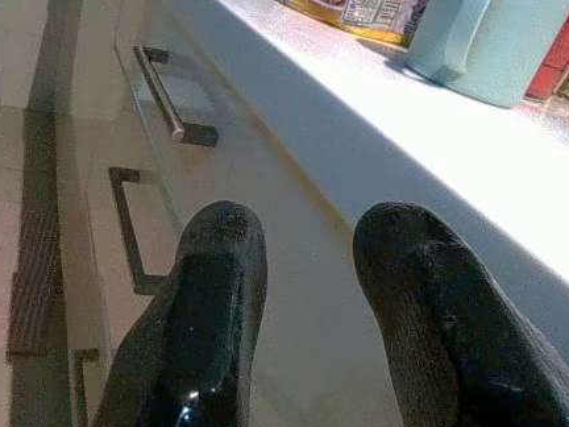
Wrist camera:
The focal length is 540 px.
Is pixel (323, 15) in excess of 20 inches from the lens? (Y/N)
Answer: N
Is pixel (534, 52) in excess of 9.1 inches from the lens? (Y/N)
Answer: Y
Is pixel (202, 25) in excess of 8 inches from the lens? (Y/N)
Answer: Y
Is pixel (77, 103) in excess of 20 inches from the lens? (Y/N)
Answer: Y
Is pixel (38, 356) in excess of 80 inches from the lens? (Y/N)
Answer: N
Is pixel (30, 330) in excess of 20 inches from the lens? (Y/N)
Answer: Y
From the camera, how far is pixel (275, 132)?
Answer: 9.7 inches
